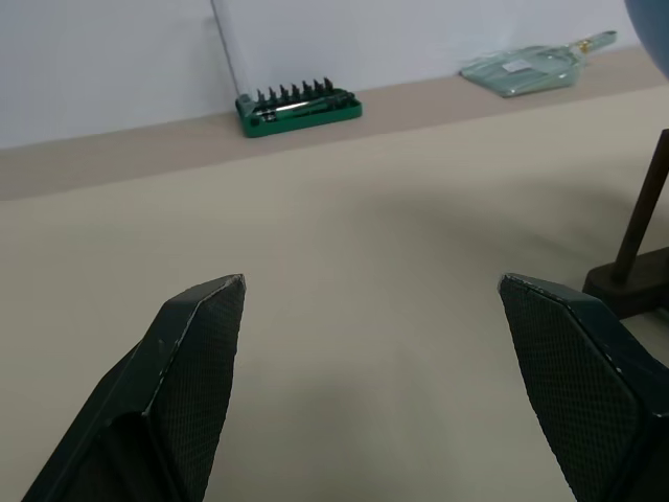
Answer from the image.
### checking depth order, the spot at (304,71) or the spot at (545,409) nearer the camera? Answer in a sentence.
The spot at (545,409) is in front.

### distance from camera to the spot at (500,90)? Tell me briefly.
Around 53.1 cm.

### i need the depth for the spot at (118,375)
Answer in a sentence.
I'd estimate 6.2 cm.

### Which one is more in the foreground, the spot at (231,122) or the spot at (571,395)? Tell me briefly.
Looks like the spot at (571,395).

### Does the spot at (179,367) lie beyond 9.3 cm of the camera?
no

